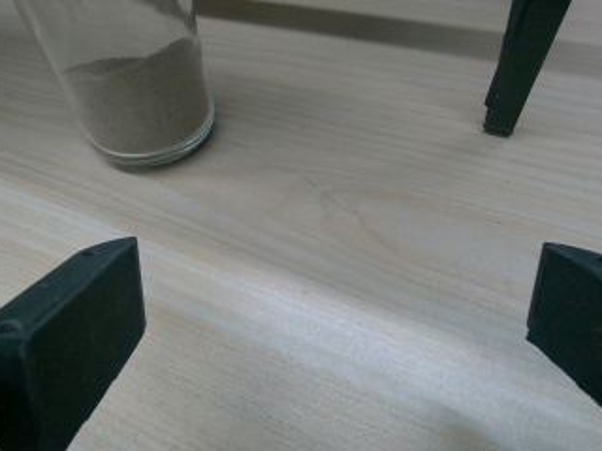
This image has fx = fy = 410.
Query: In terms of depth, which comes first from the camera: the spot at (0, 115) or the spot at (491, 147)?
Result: the spot at (491, 147)
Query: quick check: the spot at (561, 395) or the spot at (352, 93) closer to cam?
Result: the spot at (561, 395)
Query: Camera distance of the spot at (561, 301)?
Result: about 86 millimeters
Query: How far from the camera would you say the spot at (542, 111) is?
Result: about 289 millimeters
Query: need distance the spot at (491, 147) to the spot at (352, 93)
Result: about 109 millimeters
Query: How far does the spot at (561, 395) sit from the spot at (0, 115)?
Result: about 394 millimeters
